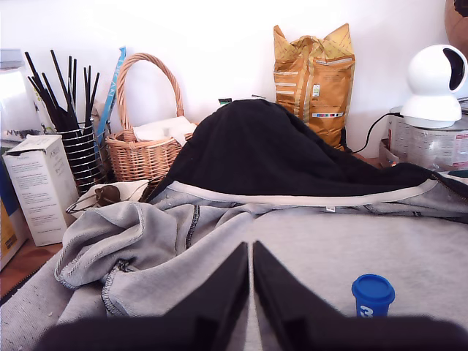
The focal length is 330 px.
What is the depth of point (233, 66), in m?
0.71
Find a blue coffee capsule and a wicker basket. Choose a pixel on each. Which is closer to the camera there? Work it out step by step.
Blue coffee capsule: at (373, 295), depth ≈ 29.2 cm
Wicker basket: at (142, 150), depth ≈ 62.2 cm
Depths: 29.2 < 62.2
Closer to the camera: blue coffee capsule
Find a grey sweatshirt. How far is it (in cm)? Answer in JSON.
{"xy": [220, 242], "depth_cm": 46.2}
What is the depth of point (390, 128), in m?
0.57
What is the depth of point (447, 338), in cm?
5.2
